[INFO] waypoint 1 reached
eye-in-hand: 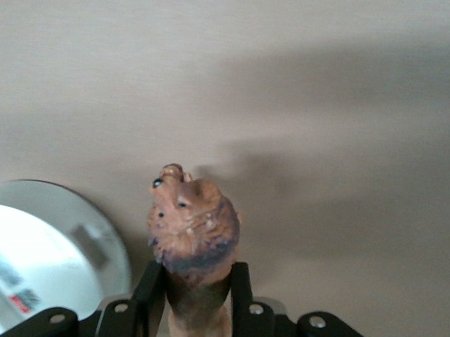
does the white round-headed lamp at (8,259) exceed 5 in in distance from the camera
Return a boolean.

true

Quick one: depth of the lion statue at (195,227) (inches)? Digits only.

4.6

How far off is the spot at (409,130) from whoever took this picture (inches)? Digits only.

7.1

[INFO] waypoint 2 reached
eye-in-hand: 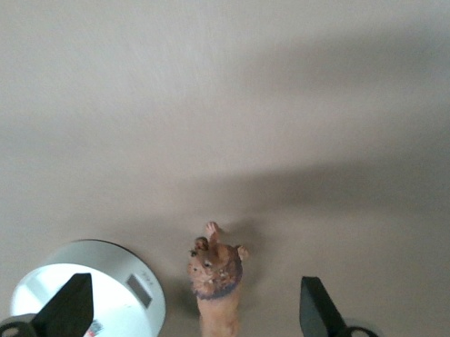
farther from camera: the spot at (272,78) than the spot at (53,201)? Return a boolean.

false

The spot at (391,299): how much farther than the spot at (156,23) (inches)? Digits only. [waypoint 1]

1.3

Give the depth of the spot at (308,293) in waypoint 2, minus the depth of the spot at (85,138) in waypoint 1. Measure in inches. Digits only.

-2.5

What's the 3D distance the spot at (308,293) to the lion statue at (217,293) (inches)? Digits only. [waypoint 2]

3.4

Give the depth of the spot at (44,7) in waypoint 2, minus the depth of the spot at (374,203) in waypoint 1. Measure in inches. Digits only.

2.0

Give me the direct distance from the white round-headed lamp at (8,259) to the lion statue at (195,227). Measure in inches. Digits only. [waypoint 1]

5.6

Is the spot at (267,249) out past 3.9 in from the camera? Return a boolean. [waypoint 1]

true

